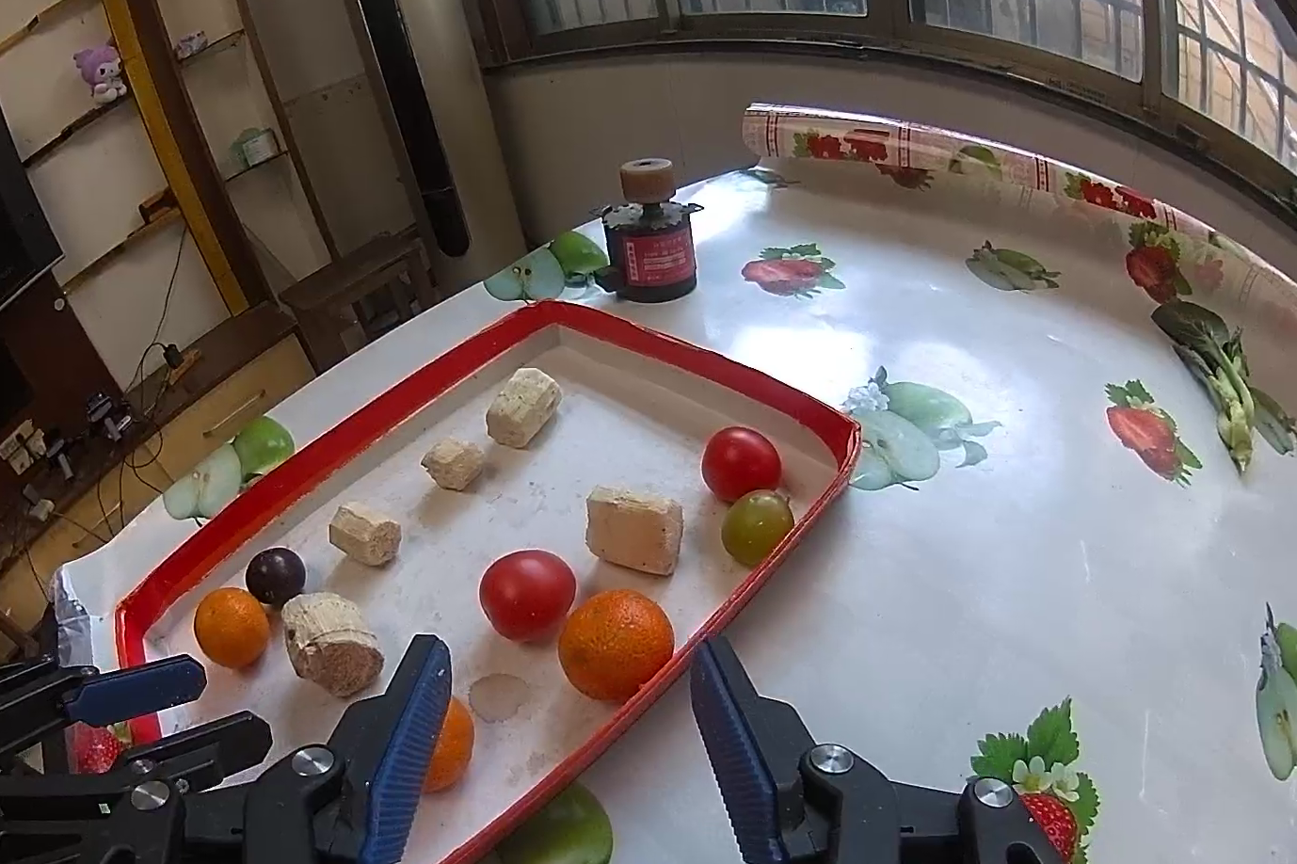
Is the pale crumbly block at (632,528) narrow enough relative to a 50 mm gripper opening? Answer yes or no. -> Yes
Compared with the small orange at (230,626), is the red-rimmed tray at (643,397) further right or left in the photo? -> Right
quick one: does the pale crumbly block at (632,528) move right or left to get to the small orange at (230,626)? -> Left
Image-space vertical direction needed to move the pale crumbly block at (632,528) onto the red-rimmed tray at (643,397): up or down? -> Up
